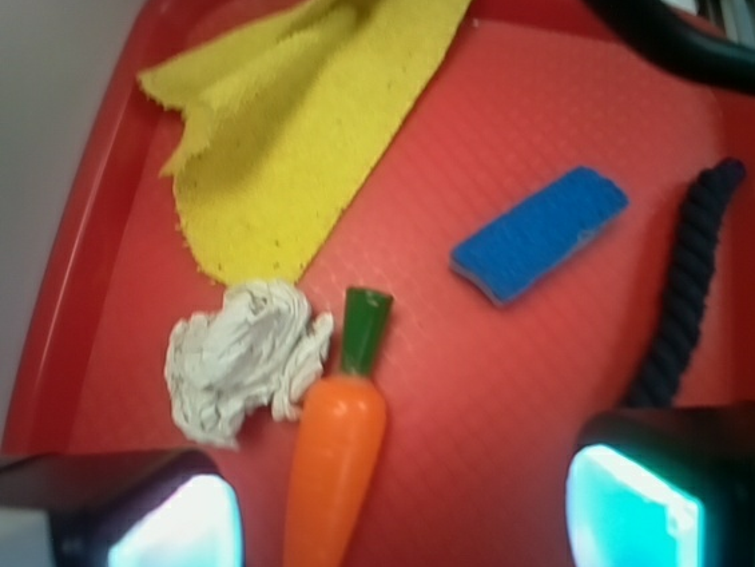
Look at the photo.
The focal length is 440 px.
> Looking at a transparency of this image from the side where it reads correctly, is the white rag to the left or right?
left
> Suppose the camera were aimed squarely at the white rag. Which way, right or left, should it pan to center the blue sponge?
right
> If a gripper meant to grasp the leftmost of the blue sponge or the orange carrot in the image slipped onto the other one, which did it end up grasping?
the blue sponge
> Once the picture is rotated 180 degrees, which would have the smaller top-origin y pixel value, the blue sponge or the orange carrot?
the orange carrot
